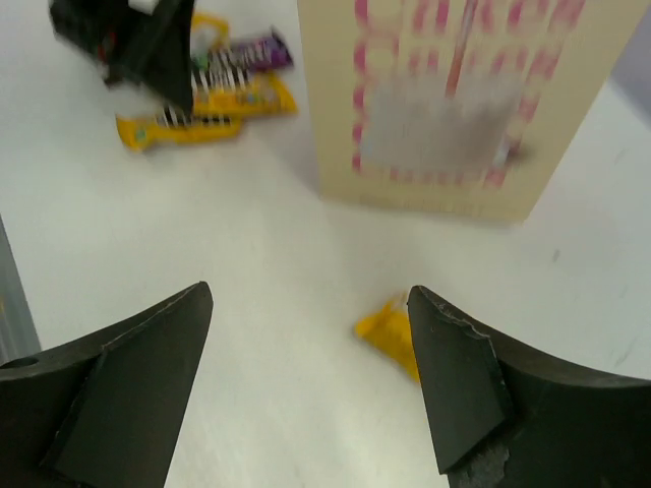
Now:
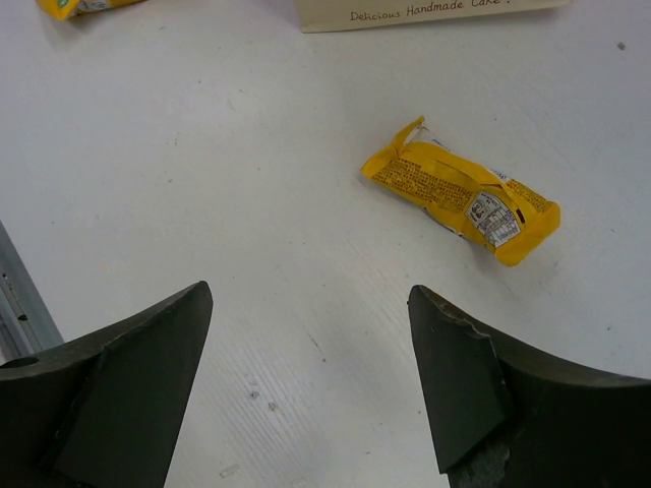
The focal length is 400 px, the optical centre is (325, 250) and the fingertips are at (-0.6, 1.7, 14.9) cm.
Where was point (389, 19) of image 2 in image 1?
[389, 207]
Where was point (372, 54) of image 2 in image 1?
[373, 229]
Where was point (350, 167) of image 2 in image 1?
[345, 321]
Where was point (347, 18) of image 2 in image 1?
[357, 198]
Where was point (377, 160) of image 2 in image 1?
[369, 321]
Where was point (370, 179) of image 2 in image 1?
[361, 337]
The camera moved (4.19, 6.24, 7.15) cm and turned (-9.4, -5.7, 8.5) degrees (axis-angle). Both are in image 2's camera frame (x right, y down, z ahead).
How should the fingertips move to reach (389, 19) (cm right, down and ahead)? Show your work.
Match in image 1: (389, 207)
Lens distortion: small
Without the rotation = (389, 207) rotated by (9.4, 5.7, -8.5) degrees = (421, 125)
Disparity in y = 125 - 19 = 106 px
Pixels from centre = 125 - 250 = -125 px
Depth = (focal length × move down - pixels from centre × move ahead) / disparity = (400 × 6.24 - (-125) × 7.15) / 106 = (2496 - (-893.75)) / 106 = 3389.75 / 106 = 32.0 cm
Right of the camera ≈ 5.1 cm
Down from the camera ≈ -18.7 cm
From the fingertips = (right, down, depth) - fingertips = (5.1, -18.7, 32.0) - (-0.6, 1.7, 14.9) = (5.7, -20.4, 17.1) cm
Between the fingers? no
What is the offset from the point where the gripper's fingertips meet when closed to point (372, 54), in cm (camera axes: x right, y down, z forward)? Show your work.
Match in image 1: (373, 229)
Lens distortion: small
Without the rotation = (373, 229) rotated by (9.4, 5.7, -8.5) degrees = (407, 151)
Disparity in y = 151 - 54 = 97 px
Pixels from centre = 151 - 250 = -99 px
Depth = (focal length × move down - pixels from centre × move ahead) / disparity = (400 × 6.24 - (-99) × 7.15) / 97 = (2496 - (-707.85)) / 97 = 3203.85 / 97 = 33.0 cm
Right of the camera ≈ 3.9 cm
Down from the camera ≈ -16.4 cm
From the fingertips = (right, down, depth) - fingertips = (3.9, -16.4, 33.0) - (-0.6, 1.7, 14.9) = (4.5, -18.1, 18.1) cm
Between the fingers? no
